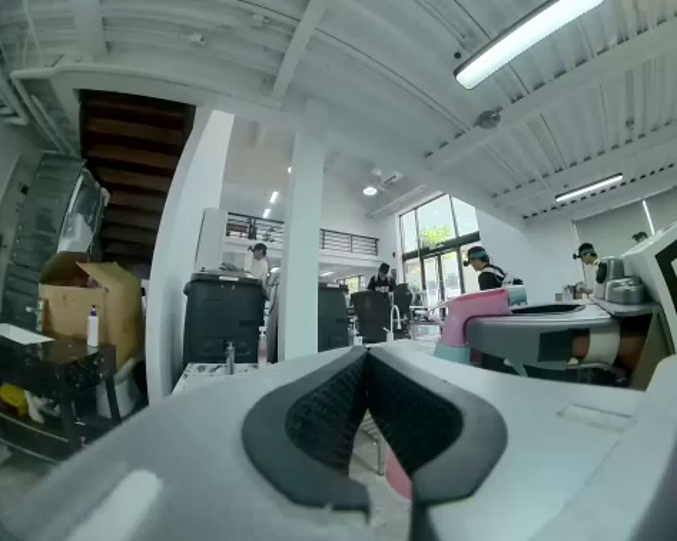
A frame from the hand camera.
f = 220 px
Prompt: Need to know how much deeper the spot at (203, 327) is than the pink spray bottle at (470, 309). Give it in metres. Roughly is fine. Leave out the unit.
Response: 1.2

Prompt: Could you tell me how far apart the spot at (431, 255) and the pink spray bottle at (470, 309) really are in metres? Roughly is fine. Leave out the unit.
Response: 6.7

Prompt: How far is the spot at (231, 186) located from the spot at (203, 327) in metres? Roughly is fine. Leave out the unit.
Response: 5.8

